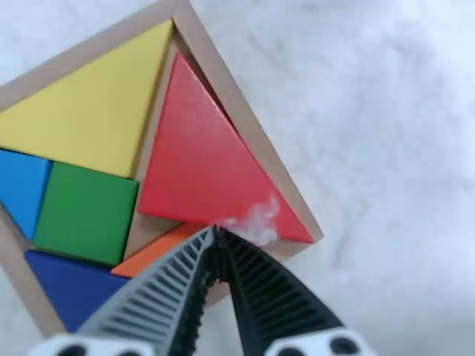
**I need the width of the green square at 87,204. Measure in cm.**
around 4 centimeters

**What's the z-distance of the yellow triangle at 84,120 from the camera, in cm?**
around 14 centimeters

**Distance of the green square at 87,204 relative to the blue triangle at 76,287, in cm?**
around 3 centimeters

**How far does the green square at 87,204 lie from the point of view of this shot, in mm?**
around 141 millimeters

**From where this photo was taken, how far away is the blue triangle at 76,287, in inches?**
around 5 inches

